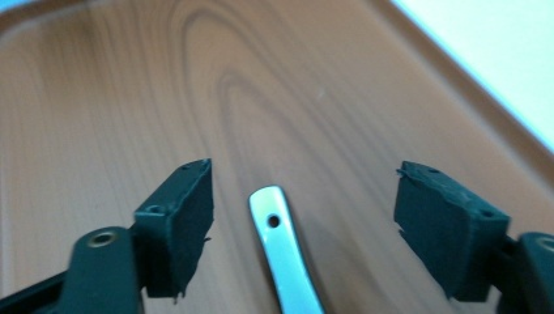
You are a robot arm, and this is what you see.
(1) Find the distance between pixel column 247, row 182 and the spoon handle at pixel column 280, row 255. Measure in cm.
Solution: Around 4.0 cm
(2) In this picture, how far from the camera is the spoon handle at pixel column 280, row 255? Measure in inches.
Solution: Around 5.1 in
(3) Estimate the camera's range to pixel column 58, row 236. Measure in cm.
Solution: Around 14.2 cm
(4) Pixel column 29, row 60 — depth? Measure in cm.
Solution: Around 20.0 cm
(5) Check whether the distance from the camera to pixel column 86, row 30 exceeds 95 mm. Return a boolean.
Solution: True
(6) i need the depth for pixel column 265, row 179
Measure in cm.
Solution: Around 14.8 cm
